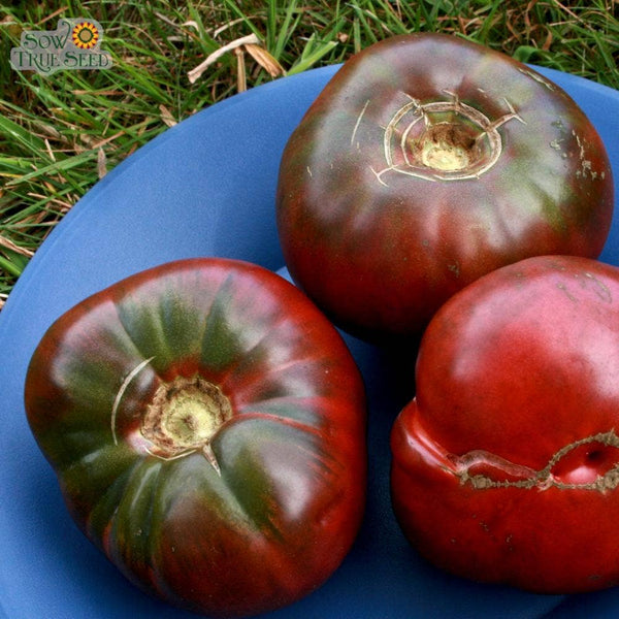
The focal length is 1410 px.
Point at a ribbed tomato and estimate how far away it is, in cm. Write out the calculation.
Location: (205, 432)
Edge pixels: (106, 290), (311, 590)
Span in the image = √((311 − 106)² + (590 − 290)²) = 363 px
Physical span ≈ 9.8 cm
Depth = focal length × physical span ÷ span in the image = 1410 × 9.8 ÷ 363 = 38.1 cm
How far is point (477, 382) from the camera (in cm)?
35.7
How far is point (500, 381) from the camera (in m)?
0.354
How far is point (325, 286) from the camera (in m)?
0.407
